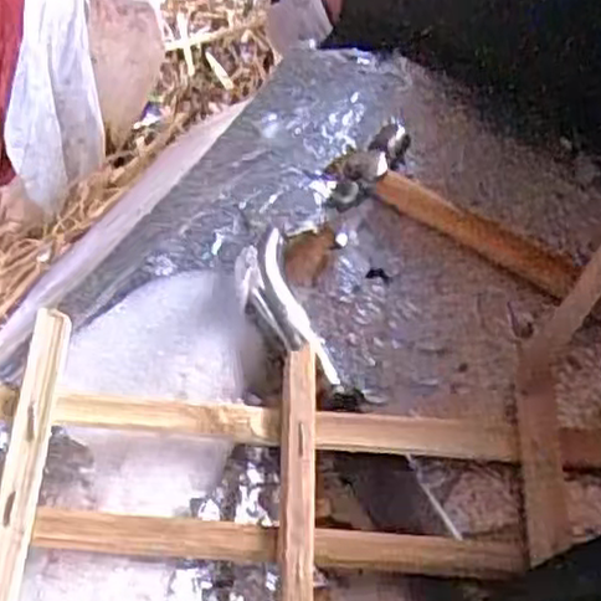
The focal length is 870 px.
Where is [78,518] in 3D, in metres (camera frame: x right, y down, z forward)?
(-0.118, 0.115, 0.469)

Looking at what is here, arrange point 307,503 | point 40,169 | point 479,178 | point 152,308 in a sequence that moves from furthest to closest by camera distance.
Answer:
point 40,169, point 479,178, point 152,308, point 307,503

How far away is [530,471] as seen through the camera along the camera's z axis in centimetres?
51.8

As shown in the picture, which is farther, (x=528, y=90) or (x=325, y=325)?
(x=528, y=90)

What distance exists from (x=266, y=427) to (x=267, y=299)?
0.280 feet

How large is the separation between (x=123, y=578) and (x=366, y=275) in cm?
24.6

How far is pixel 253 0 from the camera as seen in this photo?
149.0cm

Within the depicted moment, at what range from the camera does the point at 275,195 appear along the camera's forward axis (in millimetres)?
616

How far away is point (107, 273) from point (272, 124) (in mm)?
171

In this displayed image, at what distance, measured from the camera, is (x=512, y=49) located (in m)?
0.660

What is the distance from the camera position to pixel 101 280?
60.8 centimetres

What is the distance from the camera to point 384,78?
2.254 feet

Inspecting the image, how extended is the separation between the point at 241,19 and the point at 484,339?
1055 millimetres

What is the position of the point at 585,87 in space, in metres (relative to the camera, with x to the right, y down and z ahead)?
(0.211, -0.159, 0.652)

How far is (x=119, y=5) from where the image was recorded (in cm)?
119.1

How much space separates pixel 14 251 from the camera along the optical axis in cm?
114.6

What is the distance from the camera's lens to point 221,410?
50.2 centimetres

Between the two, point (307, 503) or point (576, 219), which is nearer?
point (307, 503)

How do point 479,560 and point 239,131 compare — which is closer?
point 479,560

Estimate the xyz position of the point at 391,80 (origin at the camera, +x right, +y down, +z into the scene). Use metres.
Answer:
(0.072, -0.175, 0.687)

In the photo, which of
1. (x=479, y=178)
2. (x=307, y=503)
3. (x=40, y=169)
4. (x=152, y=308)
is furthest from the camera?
(x=40, y=169)

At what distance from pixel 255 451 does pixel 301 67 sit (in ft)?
1.074

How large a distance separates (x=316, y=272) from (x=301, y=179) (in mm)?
76
